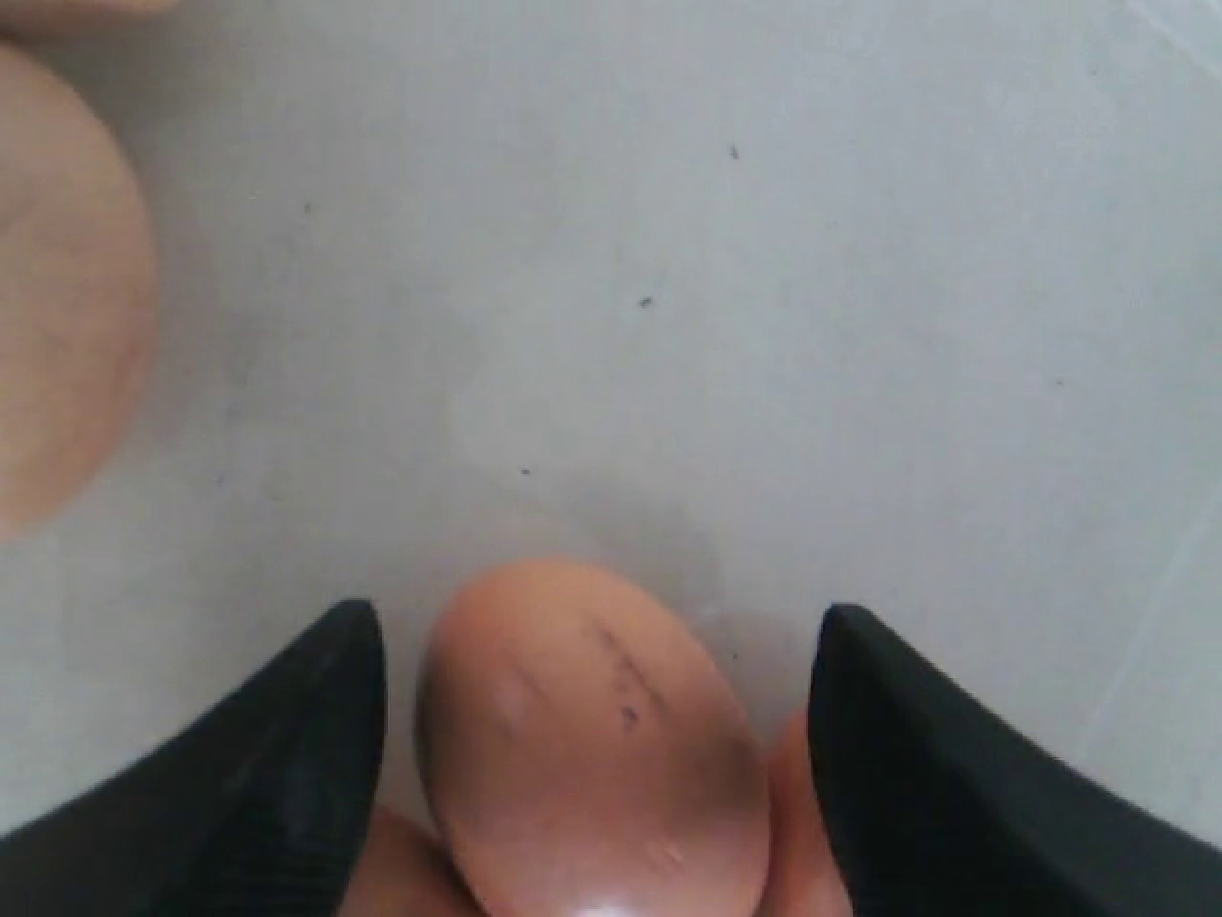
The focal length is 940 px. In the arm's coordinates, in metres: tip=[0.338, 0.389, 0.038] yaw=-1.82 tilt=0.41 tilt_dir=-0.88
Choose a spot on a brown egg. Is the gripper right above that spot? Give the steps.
Brown egg: at (583, 734)
Going straight down, the gripper lands at: (603, 670)
Gap right in the picture ≈ -0.005 m
Gap up in the picture ≈ -0.003 m
Picture right, in the arm's axes = (cos(yaw), sin(yaw)) = (cos(-1.82), sin(-1.82)) = (-0.247, -0.969)
Picture up, in the arm's axes = (-sin(yaw), cos(yaw)) = (0.969, -0.247)
Move = gap right × picture right + gap up × picture up = -0.005 × (-0.247, -0.969) + (-0.003) × (0.969, -0.247) = (-0.002, 0.006) m
Target = tip + move = (0.338, 0.389) + (-0.002, 0.006) = (0.336, 0.395) m
Distance to move = √((-0.002)² + 0.006²) = 0.006 m
Lined up (within 0.02 m)? 0.006 < 0.02, so yes
